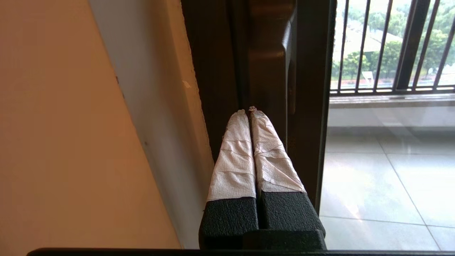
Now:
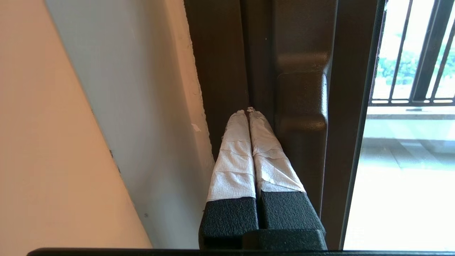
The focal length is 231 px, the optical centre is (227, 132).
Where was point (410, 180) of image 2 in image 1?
[394, 165]
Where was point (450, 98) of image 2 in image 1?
[430, 86]
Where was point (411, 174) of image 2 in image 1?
[395, 159]
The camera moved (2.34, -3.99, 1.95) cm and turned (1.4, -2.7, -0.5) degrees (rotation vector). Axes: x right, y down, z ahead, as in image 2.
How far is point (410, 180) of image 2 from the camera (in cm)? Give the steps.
In image 1: (394, 165)
Lens distortion: small
Without the rotation = (394, 165) rotated by (-1.4, 2.7, 0.5) degrees = (412, 174)
Disparity in y = 174 - 180 = -6 px, too small to triangulate
Estimated depth ≈ 146.6 cm
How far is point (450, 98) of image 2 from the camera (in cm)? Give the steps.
In image 1: (430, 86)
Lens distortion: too large to triangulate
Estimated depth ≈ 177.3 cm
